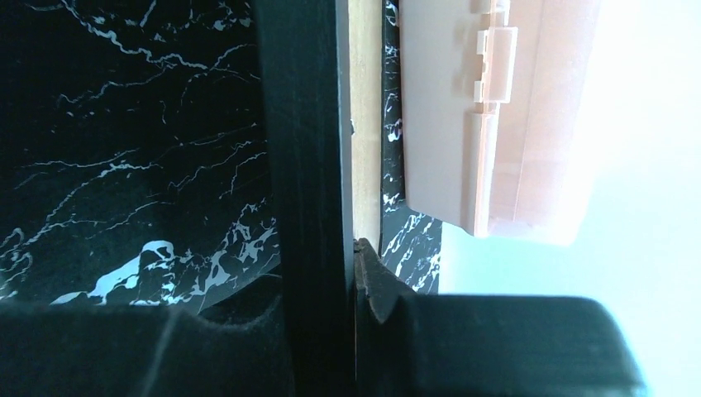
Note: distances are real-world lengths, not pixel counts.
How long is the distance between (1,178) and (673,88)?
2.102ft

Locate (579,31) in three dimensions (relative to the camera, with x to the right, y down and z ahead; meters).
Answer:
(0.196, -0.146, 0.304)

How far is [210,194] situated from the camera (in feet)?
0.812

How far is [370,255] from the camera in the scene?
0.118m

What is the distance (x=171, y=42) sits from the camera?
0.671 ft

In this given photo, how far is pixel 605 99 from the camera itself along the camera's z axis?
35.1cm

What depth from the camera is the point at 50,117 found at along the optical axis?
0.167m

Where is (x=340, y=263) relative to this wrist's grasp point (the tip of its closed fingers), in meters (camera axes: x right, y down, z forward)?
(0.005, -0.002, -0.058)

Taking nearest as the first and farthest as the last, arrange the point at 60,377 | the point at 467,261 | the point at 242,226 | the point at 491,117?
the point at 60,377, the point at 242,226, the point at 491,117, the point at 467,261

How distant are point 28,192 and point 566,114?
1.320 ft

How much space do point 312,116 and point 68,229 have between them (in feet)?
0.562

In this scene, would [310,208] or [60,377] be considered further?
[310,208]

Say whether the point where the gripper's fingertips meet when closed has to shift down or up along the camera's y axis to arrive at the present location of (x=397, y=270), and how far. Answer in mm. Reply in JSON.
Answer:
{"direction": "down", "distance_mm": 85}

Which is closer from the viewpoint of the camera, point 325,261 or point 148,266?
point 325,261

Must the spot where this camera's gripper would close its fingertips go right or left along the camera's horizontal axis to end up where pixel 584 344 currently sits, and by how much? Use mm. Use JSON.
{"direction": "right", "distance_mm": 28}

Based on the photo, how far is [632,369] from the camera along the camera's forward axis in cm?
3.1

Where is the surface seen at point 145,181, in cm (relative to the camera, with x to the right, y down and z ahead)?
(-12.1, -1.2, 20.9)

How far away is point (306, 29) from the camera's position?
0.077m

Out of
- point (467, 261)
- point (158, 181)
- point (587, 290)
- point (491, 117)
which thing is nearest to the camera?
point (158, 181)

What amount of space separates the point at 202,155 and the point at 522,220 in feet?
1.129

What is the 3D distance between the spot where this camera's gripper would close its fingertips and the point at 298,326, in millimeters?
64

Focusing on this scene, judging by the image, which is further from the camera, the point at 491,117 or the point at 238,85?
the point at 491,117

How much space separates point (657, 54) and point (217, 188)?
1.770 ft

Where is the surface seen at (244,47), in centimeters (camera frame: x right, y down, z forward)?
(-7.3, -10.6, 24.5)

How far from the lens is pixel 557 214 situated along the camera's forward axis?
1.256ft

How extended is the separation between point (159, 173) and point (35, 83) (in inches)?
2.80

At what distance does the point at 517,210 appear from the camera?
0.405 m
